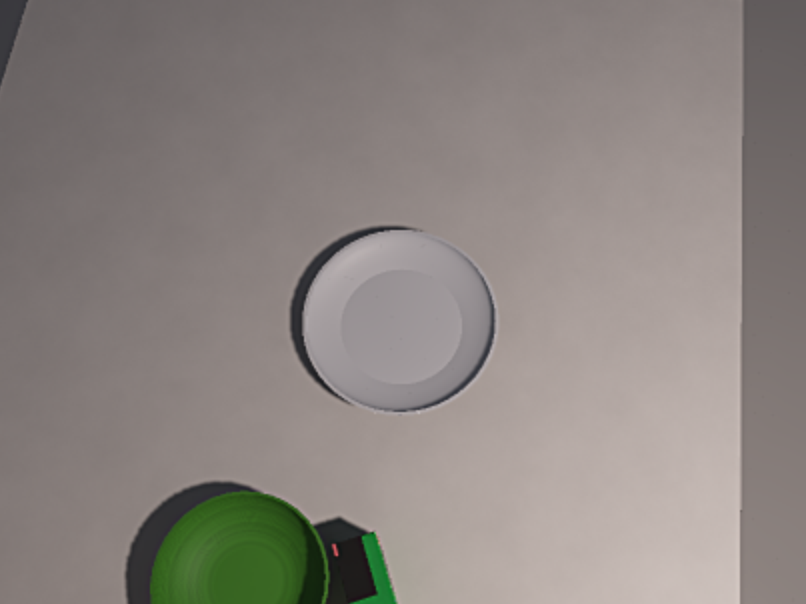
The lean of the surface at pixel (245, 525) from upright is 59°.
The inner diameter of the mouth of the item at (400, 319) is 19.5 centimeters.
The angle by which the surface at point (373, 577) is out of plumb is 89°.
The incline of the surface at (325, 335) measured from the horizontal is 23°.
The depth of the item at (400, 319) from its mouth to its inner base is 2.0 centimeters.
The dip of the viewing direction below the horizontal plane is 70°.
